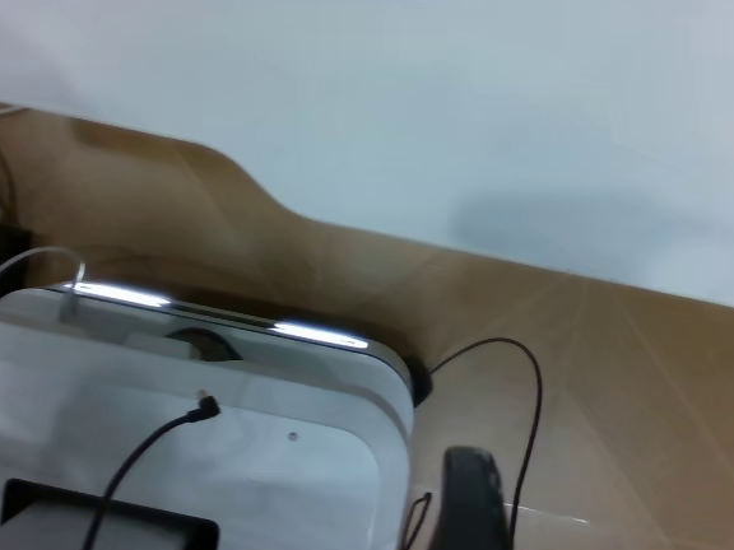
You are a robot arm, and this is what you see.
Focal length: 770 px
the tan wooden floor near column 621, row 359 depth from viewpoint: 1200 millimetres
nearest to cam (pixel column 14, row 191|pixel column 552, row 237): pixel column 552, row 237
pixel column 309, row 186 distance from viewpoint: 397 millimetres
